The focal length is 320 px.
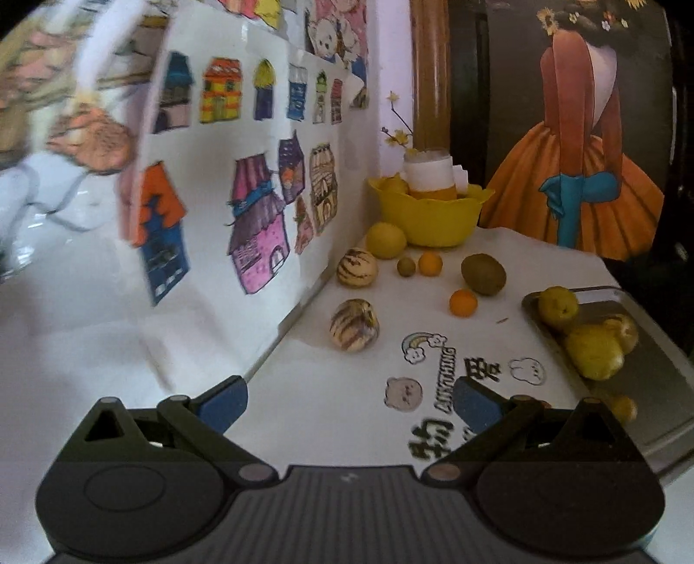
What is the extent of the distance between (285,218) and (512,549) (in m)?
0.289

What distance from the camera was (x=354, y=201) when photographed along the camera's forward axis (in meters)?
0.480

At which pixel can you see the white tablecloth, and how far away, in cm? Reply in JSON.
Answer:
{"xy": [338, 391], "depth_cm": 26.9}

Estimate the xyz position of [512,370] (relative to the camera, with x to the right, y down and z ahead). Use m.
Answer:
(0.160, 0.069, 0.281)

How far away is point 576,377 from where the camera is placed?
0.249 m

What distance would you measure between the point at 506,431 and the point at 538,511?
33 mm

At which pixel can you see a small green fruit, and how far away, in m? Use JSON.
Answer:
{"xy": [406, 266], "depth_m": 0.438}

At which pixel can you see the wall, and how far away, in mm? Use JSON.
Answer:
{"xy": [256, 234], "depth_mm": 252}

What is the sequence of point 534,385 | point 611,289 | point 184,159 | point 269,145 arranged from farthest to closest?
point 611,289 > point 534,385 > point 269,145 > point 184,159

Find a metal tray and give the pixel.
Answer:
[659, 391]

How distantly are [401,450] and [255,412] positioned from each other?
0.120 metres

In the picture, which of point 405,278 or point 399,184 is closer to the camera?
point 405,278

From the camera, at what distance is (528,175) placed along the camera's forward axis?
2.334 feet

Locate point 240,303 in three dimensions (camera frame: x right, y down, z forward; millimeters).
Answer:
(-86, 2, 242)

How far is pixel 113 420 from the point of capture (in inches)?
2.82

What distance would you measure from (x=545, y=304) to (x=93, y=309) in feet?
1.313

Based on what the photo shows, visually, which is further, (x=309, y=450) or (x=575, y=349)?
(x=575, y=349)

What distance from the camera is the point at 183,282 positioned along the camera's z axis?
0.185m

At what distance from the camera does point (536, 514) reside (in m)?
0.040

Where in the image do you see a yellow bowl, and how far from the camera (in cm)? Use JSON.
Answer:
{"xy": [430, 213], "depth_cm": 45.8}

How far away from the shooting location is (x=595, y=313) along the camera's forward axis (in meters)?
0.343

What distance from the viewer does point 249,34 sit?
0.168 metres

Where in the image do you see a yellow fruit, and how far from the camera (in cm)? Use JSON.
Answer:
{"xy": [385, 240], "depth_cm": 47.1}
